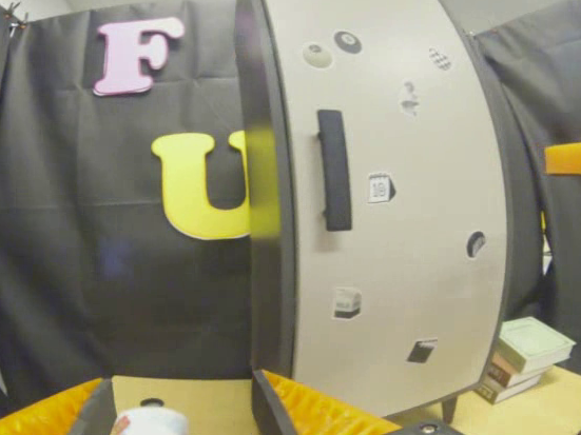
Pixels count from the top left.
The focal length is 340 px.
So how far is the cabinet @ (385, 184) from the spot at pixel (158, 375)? 92.7 cm
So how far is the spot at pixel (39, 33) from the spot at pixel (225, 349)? 146.5 cm
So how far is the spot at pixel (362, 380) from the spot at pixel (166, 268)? 66.2 cm
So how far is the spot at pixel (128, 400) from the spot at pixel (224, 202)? 69.4 cm
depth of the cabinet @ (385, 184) 43.0 cm
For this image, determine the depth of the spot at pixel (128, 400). 71.3 cm
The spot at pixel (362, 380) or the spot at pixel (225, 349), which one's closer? the spot at pixel (362, 380)
